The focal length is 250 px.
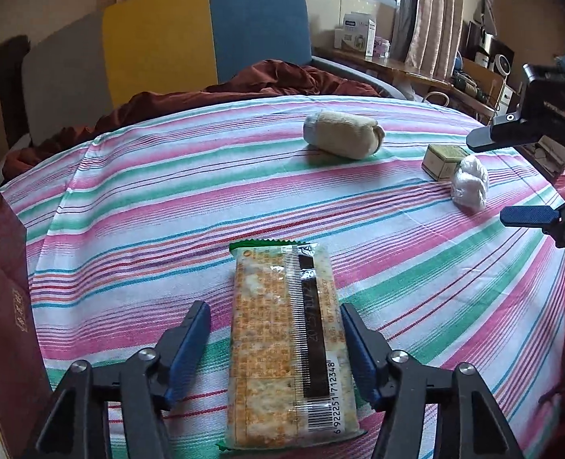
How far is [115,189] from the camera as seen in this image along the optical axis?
0.611 ft

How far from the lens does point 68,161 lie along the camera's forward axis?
0.759 ft

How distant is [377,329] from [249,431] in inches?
3.26

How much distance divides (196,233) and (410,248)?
147mm

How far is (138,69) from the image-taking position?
1.881 ft

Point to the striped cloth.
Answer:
(194,185)

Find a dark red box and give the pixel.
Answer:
(13, 322)

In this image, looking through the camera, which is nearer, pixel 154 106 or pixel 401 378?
pixel 401 378

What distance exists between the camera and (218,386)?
0.092m

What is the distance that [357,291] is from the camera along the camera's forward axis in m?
0.133

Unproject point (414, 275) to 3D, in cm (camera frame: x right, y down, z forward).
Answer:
(8.6, 2.9, 14.2)

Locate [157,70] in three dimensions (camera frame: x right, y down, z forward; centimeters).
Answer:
(-39.6, -52.3, 60.6)

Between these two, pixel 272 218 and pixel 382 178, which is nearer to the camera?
pixel 272 218

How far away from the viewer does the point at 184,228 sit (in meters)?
0.158

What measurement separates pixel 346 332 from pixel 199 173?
17.2 cm

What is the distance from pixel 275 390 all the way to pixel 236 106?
34.6 centimetres

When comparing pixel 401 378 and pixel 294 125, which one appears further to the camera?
pixel 294 125

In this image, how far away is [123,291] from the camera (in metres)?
0.119

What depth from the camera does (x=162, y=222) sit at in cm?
16.0
